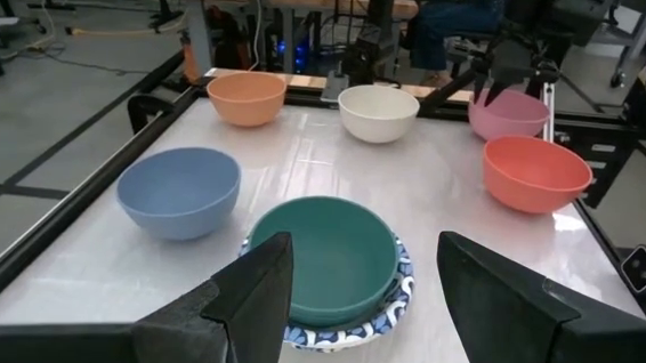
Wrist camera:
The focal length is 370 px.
Comparing the surface at (382, 48) and the surface at (160, 156), the smaller distance from the camera belongs to the surface at (160, 156).
